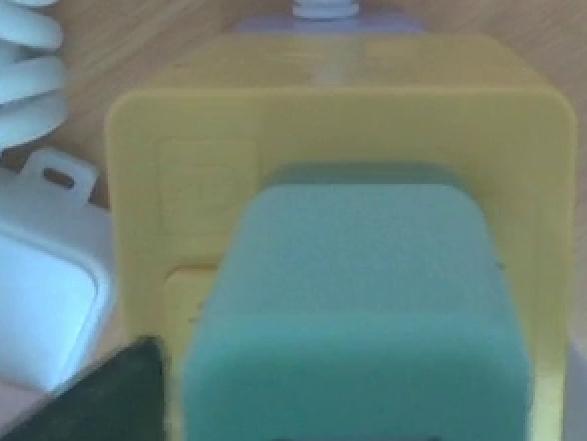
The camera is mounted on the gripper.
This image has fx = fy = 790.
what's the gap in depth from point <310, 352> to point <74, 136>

about 134 mm

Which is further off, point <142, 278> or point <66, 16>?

point <66, 16>

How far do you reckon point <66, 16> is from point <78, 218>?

about 46 mm

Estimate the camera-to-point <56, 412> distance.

about 79 mm

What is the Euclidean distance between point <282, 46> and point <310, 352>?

about 90 mm

